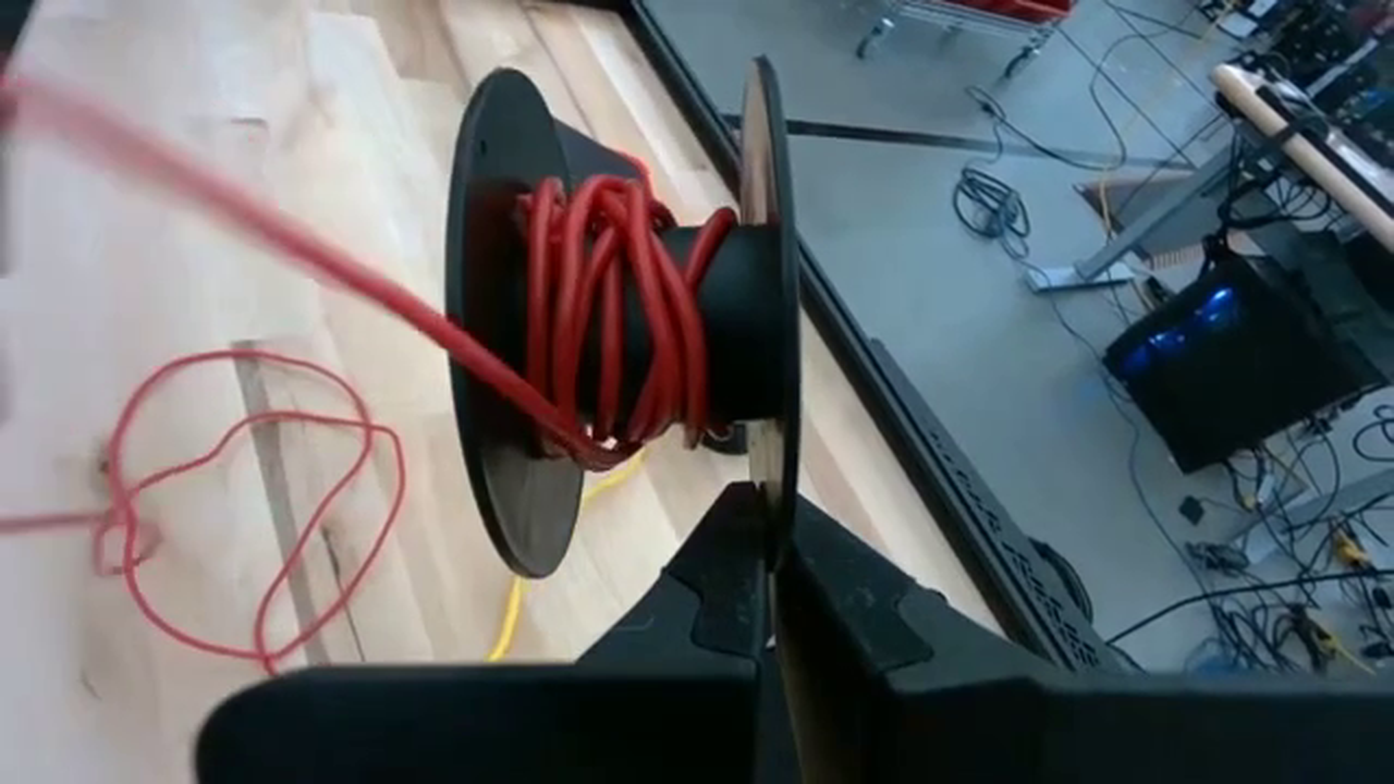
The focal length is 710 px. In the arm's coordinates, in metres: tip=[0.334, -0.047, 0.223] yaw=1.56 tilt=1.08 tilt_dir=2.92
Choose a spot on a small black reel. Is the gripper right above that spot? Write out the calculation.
Small black reel: pixel (748, 323)
Spot straight below the gripper: (511, 782)
Gap right in the picture ≈ -0.013 m, after correcting for the viewing angle (in raw pixels, the point is right of the landing spot)
Gap up in the picture ≈ 0.016 m
Picture right, in the arm's axes = (cos(yaw), sin(yaw)) = (cos(1.56), sin(1.56)) = (0.011, 1.000)
Picture up, in the arm's axes = (-sin(yaw), cos(yaw)) = (-1.000, 0.011)
Move = gap right * picture right + gap up * picture up = -0.013 * (0.011, 1.000) + 0.016 * (-1.000, 0.011) = (-0.016, -0.013) m
New position = tip + move = (0.334, -0.047) + (-0.016, -0.013) = (0.318, -0.060) m
Distance to move = sqrt((-0.016)^2 + (-0.013)^2) = 0.021 m
Lined up (within 0.02 m)? 0.021 >= 0.02, so no
